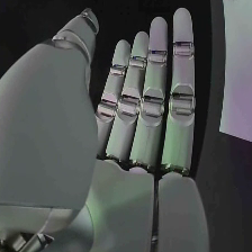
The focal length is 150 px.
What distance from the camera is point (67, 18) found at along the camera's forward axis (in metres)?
0.541

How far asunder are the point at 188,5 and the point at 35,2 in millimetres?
708

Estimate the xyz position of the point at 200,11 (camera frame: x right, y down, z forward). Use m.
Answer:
(0.336, -0.335, 0.536)

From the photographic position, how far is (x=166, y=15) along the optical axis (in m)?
0.543

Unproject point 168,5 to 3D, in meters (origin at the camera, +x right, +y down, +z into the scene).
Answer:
(0.196, -0.366, 0.537)

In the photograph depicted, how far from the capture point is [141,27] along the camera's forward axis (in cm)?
54.9

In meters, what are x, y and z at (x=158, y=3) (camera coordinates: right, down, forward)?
(0.154, -0.373, 0.537)

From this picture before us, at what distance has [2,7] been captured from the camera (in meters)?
0.524

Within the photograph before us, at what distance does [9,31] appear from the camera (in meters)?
0.542

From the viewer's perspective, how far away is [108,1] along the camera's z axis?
53.4 cm

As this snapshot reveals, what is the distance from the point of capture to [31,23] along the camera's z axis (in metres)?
0.538

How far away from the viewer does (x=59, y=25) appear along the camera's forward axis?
543 millimetres

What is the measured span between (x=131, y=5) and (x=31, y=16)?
1.550ft

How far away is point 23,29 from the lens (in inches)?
21.29
